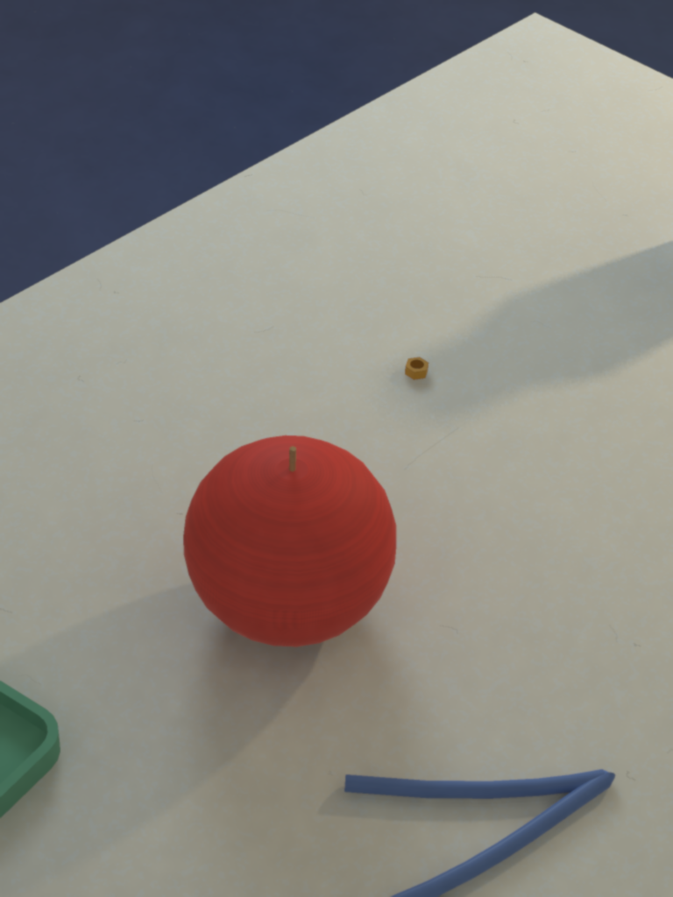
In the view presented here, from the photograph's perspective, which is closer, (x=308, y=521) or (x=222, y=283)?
(x=308, y=521)

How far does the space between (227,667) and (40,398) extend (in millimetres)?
175

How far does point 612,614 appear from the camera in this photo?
70.8cm

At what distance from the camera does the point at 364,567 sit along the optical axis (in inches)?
25.64

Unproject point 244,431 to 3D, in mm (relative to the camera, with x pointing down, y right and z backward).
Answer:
(-7, -40, -778)

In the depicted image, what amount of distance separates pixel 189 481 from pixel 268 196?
21.0cm

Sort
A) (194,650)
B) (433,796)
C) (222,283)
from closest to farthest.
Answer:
(433,796)
(194,650)
(222,283)

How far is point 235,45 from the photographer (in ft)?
7.274

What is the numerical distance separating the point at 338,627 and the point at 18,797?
13.0 cm

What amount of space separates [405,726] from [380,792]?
3.4cm

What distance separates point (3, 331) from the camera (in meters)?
0.821

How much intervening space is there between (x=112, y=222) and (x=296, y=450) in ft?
4.322

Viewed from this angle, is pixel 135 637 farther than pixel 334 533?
Yes

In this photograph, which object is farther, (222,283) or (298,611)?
(222,283)

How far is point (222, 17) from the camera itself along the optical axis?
2.266m

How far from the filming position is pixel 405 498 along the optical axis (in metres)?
0.752

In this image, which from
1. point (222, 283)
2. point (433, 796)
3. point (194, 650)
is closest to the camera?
point (433, 796)

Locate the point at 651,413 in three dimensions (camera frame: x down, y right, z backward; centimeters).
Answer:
(-1.6, 14.0, -79.7)

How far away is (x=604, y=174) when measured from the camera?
933mm

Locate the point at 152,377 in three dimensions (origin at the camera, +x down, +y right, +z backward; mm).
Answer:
(-32, -83, -802)

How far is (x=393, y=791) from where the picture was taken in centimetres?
63.7

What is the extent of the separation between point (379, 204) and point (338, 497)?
0.962 feet

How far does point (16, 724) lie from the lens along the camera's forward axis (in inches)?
25.73
